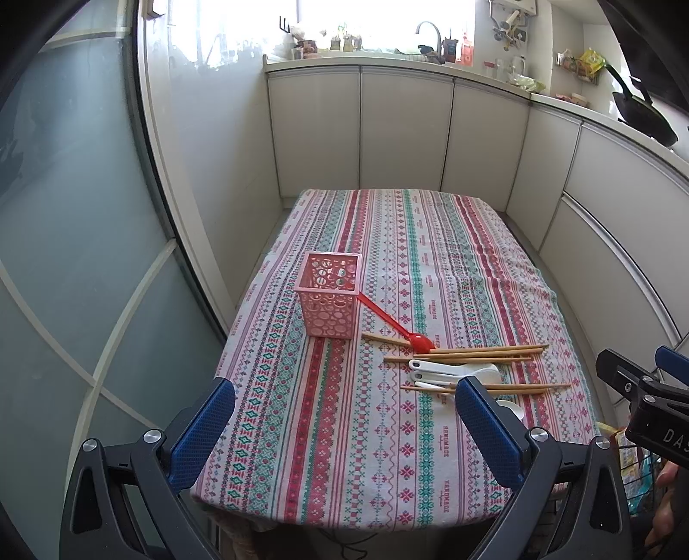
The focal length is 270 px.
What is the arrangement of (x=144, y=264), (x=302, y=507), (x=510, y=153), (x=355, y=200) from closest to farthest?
(x=302, y=507) < (x=144, y=264) < (x=355, y=200) < (x=510, y=153)

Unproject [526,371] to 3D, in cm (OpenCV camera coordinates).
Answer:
(28.6, 10.9, 34.0)

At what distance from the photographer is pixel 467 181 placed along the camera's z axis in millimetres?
1130

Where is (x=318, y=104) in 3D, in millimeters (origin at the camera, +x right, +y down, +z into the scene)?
(-119, -861, 919)

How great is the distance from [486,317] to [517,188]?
1.099m

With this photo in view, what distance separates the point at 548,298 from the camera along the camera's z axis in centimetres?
44.1

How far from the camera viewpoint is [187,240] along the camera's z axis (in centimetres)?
38.7

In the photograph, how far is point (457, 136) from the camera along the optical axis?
3.181 feet

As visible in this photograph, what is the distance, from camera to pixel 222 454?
0.263 m

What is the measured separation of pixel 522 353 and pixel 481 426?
0.365 metres

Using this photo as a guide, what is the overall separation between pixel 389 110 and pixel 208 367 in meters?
1.163

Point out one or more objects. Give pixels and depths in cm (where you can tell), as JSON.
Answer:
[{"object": "red spoon", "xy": [394, 323], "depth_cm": 40.3}, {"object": "frosted glass door", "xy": [77, 258]}, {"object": "pink perforated holder", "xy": [330, 293], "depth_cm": 31.3}, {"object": "patterned tablecloth", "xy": [387, 452], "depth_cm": 27.7}]

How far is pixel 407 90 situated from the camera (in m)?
0.844

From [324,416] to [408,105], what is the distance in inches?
46.94

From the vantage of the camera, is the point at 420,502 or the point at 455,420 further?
the point at 455,420

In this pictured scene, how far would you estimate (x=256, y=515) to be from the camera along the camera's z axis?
0.218 metres

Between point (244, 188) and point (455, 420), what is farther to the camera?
point (244, 188)

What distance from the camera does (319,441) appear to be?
285 mm
